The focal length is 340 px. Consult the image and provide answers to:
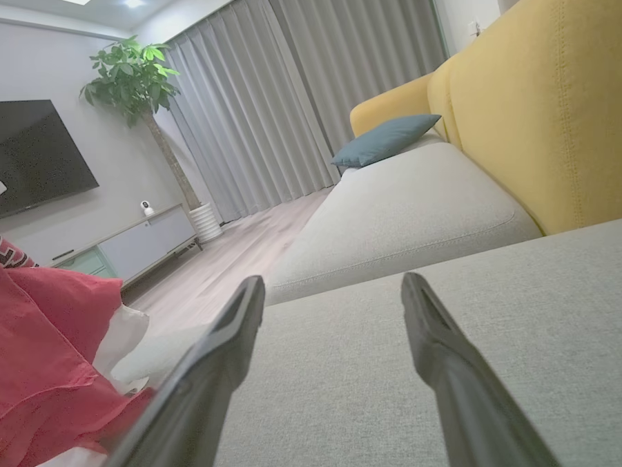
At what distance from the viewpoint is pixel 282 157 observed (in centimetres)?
399.6

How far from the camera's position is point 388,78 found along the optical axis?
346.1 cm

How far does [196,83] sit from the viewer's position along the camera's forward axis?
399.2 centimetres

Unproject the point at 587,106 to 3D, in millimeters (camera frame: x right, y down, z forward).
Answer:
(360, -167, 428)

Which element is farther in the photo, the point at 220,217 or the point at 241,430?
the point at 220,217

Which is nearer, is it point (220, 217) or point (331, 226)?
point (331, 226)

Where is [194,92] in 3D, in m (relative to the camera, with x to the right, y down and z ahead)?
(-1.321, -1.590, 4.039)

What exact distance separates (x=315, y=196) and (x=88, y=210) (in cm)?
203.1

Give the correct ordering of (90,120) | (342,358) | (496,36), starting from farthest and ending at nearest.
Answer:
(90,120) → (496,36) → (342,358)

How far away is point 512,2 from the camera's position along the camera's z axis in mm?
1363

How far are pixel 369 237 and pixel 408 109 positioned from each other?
2.297 m

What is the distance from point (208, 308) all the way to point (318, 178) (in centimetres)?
249.8

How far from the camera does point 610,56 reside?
0.401 m

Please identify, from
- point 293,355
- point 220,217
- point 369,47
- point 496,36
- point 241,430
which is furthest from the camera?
point 220,217

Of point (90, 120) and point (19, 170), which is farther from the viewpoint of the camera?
point (90, 120)

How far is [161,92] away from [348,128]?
1840mm

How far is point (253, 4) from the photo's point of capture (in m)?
3.566

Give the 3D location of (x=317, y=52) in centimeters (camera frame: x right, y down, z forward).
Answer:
(7.3, -182.8, 356.4)

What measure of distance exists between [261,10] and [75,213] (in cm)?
261.2

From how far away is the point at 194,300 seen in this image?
1.966 metres

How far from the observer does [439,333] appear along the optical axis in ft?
0.262

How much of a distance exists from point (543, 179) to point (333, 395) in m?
0.496

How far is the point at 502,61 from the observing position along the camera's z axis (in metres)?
0.602
